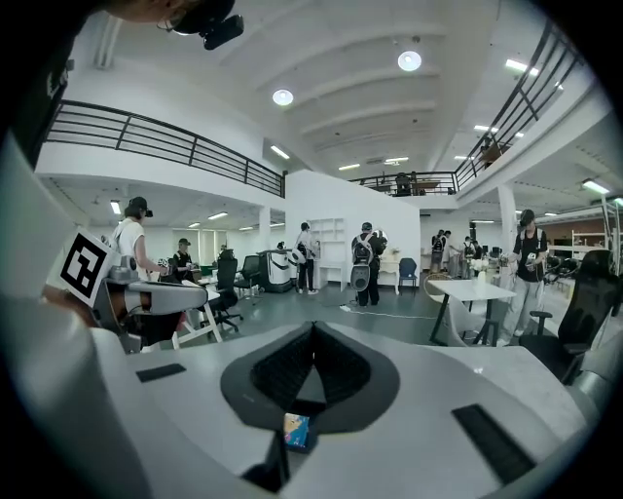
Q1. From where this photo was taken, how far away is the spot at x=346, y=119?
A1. 4638 mm

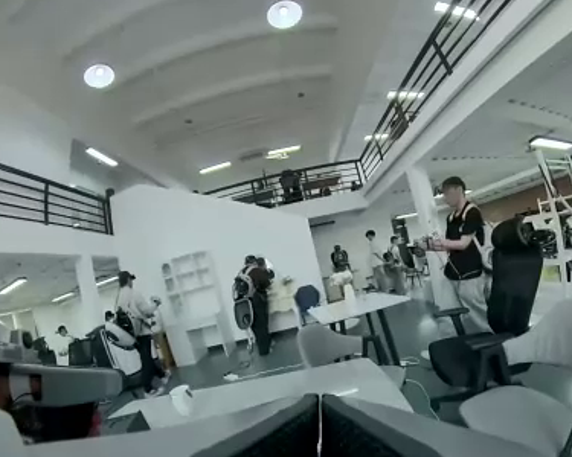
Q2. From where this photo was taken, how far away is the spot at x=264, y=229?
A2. 4400 mm

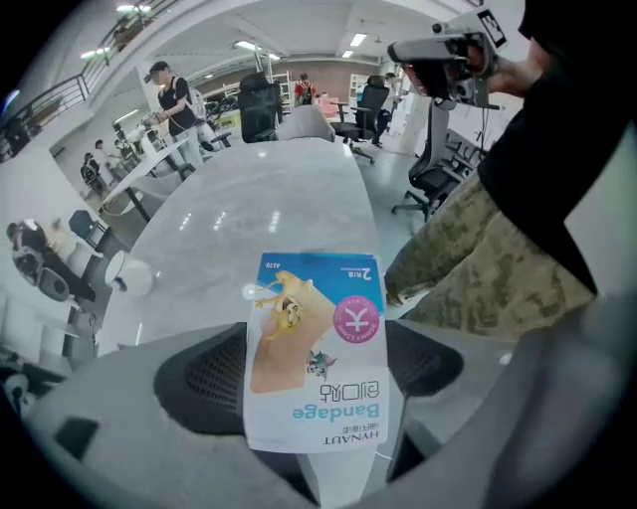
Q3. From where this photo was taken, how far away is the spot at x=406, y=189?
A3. 1664 mm

